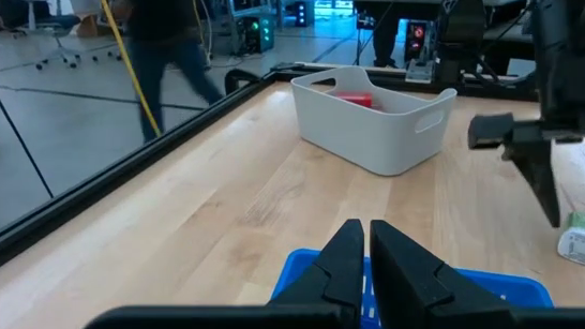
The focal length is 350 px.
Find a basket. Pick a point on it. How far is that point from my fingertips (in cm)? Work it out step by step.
Where the fingertips would meet: at (363, 231), depth ≈ 11.0 cm
Basket: at (389, 138), depth ≈ 38.6 cm
Forward = object depth − fingertip depth = 38.6 − 11.0 = 27.6 cm
Right of the fingertips ≈ 5.4 cm
Down from the fingertips ≈ -5.4 cm
Distance = √(forward² + right² + down²) = √(27.6² + 5.4² + (-5.4)²) = 28.6 cm
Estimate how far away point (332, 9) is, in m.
5.173
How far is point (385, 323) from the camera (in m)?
0.086
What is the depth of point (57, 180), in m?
2.019
